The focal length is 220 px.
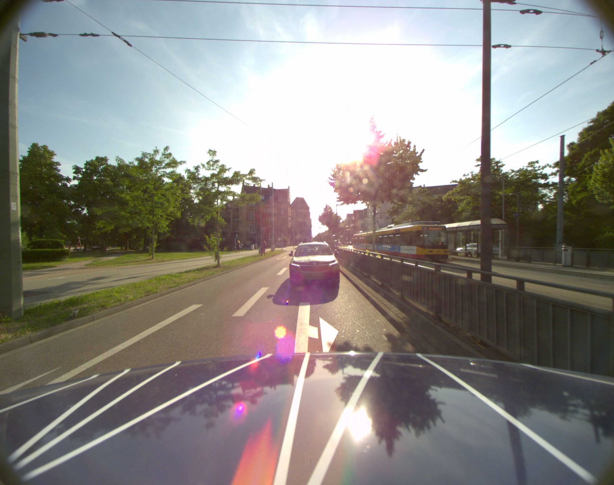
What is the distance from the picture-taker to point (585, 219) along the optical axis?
879 inches

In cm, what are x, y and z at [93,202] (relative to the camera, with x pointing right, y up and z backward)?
(-2703, 537, -2717)

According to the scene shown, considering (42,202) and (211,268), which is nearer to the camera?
(211,268)

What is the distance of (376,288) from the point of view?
670cm

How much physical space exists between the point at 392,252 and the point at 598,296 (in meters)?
15.3

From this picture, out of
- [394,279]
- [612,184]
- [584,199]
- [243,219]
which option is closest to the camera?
[394,279]

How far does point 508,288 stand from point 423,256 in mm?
8864

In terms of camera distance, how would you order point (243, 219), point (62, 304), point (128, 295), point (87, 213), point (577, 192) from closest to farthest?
point (62, 304)
point (128, 295)
point (577, 192)
point (87, 213)
point (243, 219)

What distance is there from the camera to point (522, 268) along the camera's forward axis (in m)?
11.3

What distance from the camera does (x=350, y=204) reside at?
9279 mm

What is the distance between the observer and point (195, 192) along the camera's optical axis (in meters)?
12.5

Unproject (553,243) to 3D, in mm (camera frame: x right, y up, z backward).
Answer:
(24059, 175, -21173)

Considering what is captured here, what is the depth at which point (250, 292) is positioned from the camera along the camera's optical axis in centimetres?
745

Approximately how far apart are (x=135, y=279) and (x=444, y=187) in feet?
245

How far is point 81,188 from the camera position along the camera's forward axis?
25.3m

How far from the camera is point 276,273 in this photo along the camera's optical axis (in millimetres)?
11815

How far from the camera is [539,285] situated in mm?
8331

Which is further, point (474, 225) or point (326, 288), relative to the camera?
point (474, 225)

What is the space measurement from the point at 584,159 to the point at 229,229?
242 feet

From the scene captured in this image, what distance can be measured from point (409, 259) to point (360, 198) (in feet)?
40.9

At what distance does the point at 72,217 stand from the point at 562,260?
4548 cm

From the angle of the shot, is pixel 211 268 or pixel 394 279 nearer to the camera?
pixel 394 279

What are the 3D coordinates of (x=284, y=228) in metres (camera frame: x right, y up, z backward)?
(-6.90, 4.65, -62.56)
